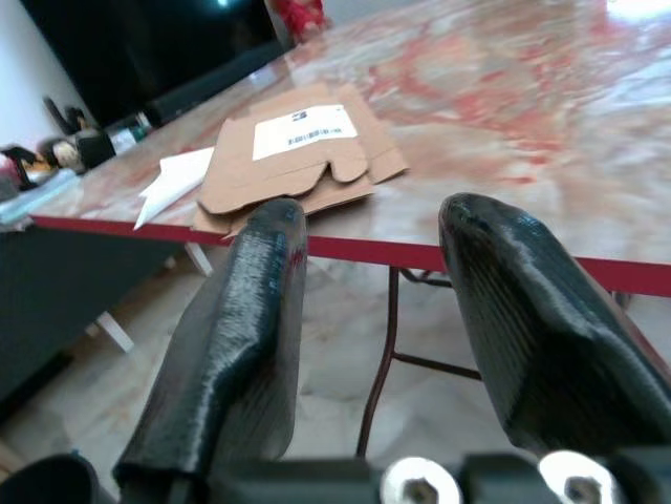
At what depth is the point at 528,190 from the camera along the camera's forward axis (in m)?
0.234

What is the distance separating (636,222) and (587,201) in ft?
0.087

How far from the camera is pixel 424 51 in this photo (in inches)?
21.49

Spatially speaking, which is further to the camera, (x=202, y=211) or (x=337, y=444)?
(x=337, y=444)

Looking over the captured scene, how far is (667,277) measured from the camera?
0.553 feet

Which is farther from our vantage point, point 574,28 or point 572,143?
point 574,28

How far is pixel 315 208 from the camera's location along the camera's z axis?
0.271 metres

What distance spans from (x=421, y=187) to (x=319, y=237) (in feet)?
0.239

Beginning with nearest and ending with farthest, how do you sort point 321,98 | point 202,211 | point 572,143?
point 572,143, point 202,211, point 321,98

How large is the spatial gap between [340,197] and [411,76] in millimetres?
270

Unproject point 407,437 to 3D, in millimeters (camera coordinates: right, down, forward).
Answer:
(157, 402, 906)

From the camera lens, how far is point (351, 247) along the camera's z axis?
0.822ft

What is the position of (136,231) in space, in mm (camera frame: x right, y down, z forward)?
(-169, -14, 368)

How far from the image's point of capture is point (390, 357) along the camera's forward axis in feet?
2.793

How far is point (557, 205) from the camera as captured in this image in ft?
0.711

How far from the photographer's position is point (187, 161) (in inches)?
18.11

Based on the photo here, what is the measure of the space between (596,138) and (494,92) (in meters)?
0.125

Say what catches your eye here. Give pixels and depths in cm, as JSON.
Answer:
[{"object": "cardboard box", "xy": [300, 159], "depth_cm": 33.5}]
